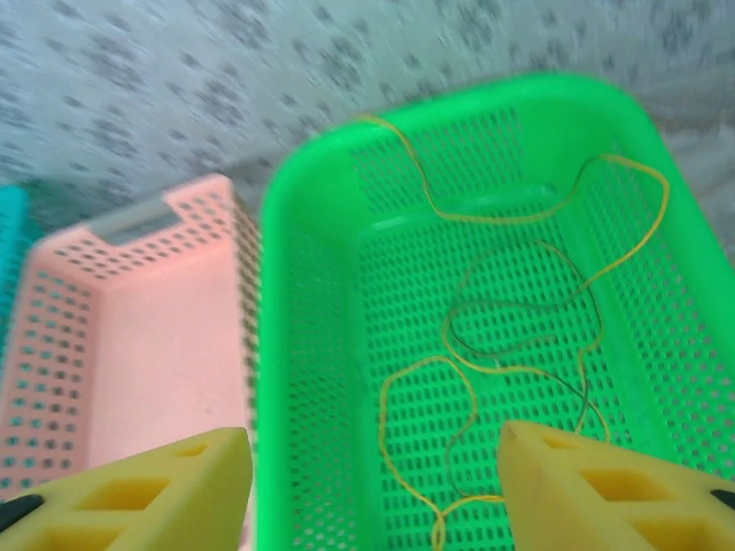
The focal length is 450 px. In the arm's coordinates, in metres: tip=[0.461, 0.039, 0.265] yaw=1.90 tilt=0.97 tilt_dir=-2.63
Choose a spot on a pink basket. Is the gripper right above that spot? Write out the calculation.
Pink basket: at (131, 349)
Going straight down, the gripper lands at: (471, 497)
Gap right in the picture ~ -0.305 m
Gap up in the picture ~ 0.137 m
Picture right, in the arm's axes = (cos(yaw), sin(yaw)) = (cos(1.90), sin(1.90)) = (-0.323, 0.946)
Picture up, in the arm's axes = (-sin(yaw), cos(yaw)) = (-0.946, -0.323)
Move = gap right * picture right + gap up * picture up = -0.305 * (-0.323, 0.946) + 0.137 * (-0.946, -0.323) = (-0.031, -0.333) m
Target = tip + move = (0.461, 0.039) + (-0.031, -0.333) = (0.430, -0.294) m
Distance to move = sqrt((-0.031)**2 + (-0.333)**2) = 0.334 m
Lined up (within 0.02 m)? 0.334 >= 0.02, so no
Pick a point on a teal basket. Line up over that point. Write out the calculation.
Teal basket: at (18, 230)
Going straight down, the gripper lands at: (471, 497)
Gap right in the picture ~ -0.363 m
Gap up in the picture ~ 0.221 m
Picture right, in the arm's axes = (cos(yaw), sin(yaw)) = (cos(1.90), sin(1.90)) = (-0.323, 0.946)
Picture up, in the arm's axes = (-sin(yaw), cos(yaw)) = (-0.946, -0.323)
Move = gap right * picture right + gap up * picture up = -0.363 * (-0.323, 0.946) + 0.221 * (-0.946, -0.323) = (-0.092, -0.415) m
Target = tip + move = (0.461, 0.039) + (-0.092, -0.415) = (0.369, -0.376) m
Distance to move = sqrt((-0.092)**2 + (-0.415)**2) = 0.425 m
Lined up already (within 0.02 m)? 0.425 >= 0.02, so no
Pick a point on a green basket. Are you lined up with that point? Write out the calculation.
Green basket: at (363, 266)
Going straight down, the gripper lands at: (471, 497)
Gap right in the picture ~ -0.070 m
Gap up in the picture ~ 0.187 m
Picture right, in the arm's axes = (cos(yaw), sin(yaw)) = (cos(1.90), sin(1.90)) = (-0.323, 0.946)
Picture up, in the arm's axes = (-sin(yaw), cos(yaw)) = (-0.946, -0.323)
Move = gap right * picture right + gap up * picture up = -0.070 * (-0.323, 0.946) + 0.187 * (-0.946, -0.323) = (-0.154, -0.127) m
Target = tip + move = (0.461, 0.039) + (-0.154, -0.127) = (0.307, -0.088) m
Distance to move = sqrt((-0.154)**2 + (-0.127)**2) = 0.200 m
Lined up (within 0.02 m)? 0.200 >= 0.02, so no
